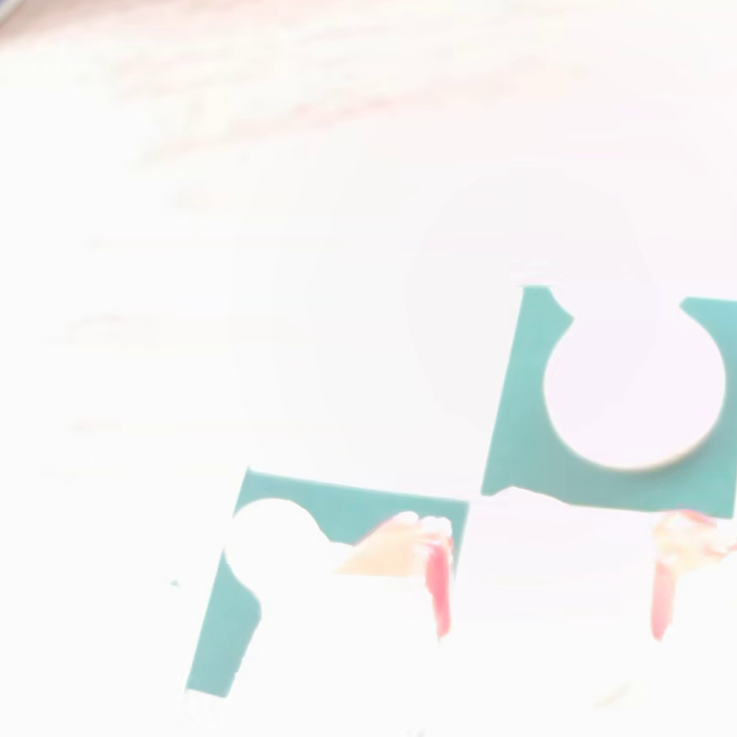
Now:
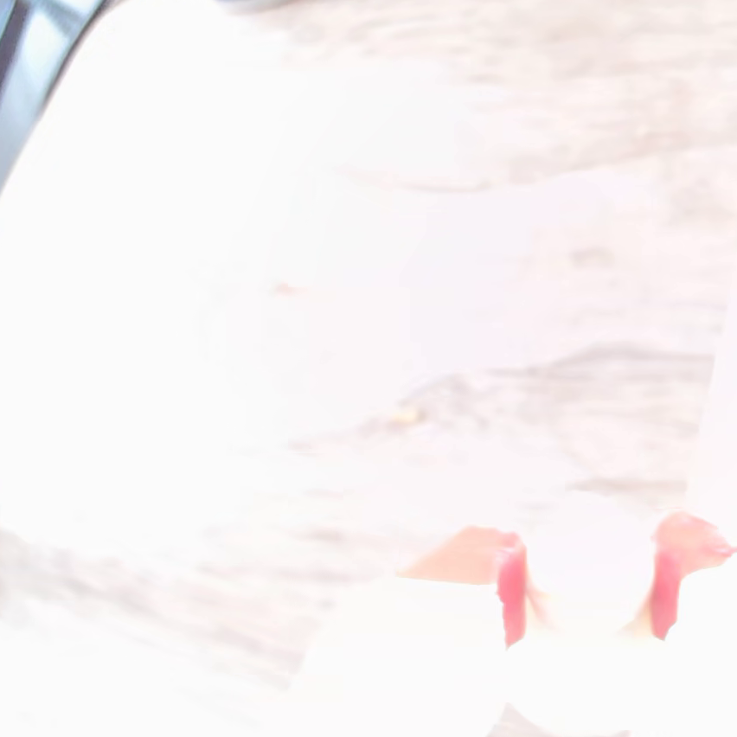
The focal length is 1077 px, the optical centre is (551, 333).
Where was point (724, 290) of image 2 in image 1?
[187, 263]
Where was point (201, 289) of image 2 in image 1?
out of view
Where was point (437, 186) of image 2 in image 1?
[8, 197]
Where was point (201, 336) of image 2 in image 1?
out of view
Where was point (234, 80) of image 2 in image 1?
out of view
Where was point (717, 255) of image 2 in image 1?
[188, 235]
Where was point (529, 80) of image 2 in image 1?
[90, 107]
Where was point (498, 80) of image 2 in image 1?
[69, 109]
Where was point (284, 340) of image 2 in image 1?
out of view
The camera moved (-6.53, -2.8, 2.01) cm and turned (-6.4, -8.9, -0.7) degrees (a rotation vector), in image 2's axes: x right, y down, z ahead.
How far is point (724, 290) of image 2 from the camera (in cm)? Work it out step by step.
Same point in image 1: (187, 263)
Lens distortion: too large to triangulate
Depth by eye ≈ 17.3 cm
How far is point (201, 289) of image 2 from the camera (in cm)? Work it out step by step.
Same point in image 1: out of view, so can't triangulate
Depth by eye ≈ 20.3 cm
